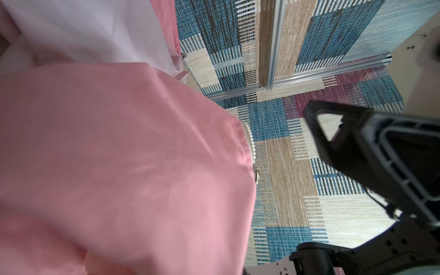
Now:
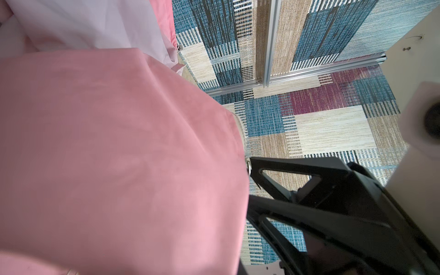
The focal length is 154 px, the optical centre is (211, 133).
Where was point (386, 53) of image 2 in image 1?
[391, 53]
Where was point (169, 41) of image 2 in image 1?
[173, 49]
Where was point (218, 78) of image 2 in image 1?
[221, 82]
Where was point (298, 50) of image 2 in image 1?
[302, 53]
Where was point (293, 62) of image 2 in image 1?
[297, 65]
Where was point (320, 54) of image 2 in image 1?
[324, 57]
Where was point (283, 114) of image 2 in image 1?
[287, 117]
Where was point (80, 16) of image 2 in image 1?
[87, 31]
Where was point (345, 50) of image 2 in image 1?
[350, 52]
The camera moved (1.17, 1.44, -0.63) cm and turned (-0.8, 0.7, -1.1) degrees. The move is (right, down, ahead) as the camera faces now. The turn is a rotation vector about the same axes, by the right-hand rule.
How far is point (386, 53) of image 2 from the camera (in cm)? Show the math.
Match in image 1: (391, 53)
Lens distortion: small, but non-square pixels can throw off triangulation
Estimated depth ≈ 76.4 cm
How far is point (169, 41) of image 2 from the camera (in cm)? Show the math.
Match in image 1: (173, 49)
Lens distortion: small, but non-square pixels can throw off triangulation
Estimated depth ≈ 39.4 cm
